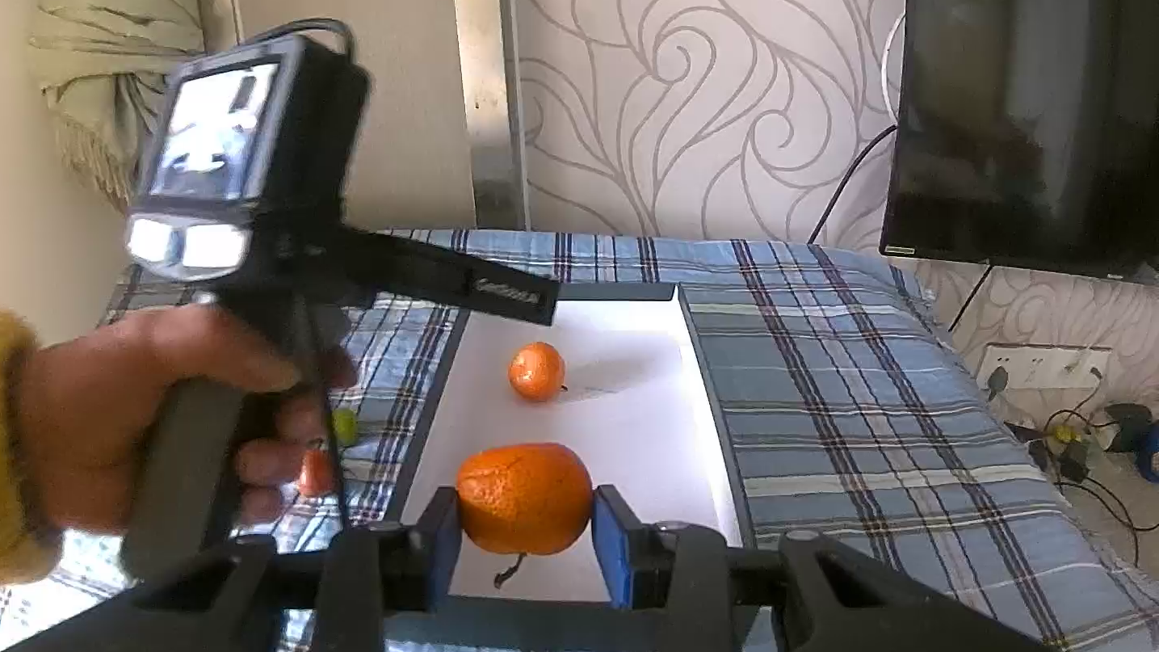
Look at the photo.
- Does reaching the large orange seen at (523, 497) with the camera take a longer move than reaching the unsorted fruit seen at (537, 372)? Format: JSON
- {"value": "no"}
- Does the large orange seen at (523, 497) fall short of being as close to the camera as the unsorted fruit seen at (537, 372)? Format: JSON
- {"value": "no"}
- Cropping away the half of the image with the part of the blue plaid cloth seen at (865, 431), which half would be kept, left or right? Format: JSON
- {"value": "left"}
